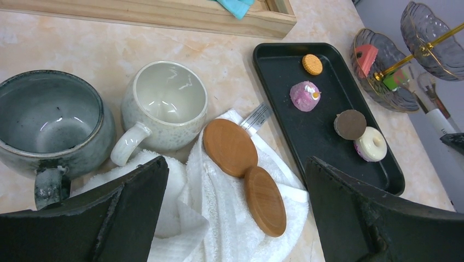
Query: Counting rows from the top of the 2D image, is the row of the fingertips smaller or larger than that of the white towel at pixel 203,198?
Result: smaller
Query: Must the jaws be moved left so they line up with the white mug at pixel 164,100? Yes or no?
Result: yes
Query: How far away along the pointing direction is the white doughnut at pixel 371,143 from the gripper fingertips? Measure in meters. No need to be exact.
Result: approx. 0.19 meters
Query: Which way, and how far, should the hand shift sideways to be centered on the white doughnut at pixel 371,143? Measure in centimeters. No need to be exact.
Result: right: 26 centimeters
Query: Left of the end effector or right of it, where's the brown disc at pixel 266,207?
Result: right
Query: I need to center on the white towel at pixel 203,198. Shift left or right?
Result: left
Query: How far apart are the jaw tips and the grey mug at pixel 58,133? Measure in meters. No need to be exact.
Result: approx. 0.22 meters
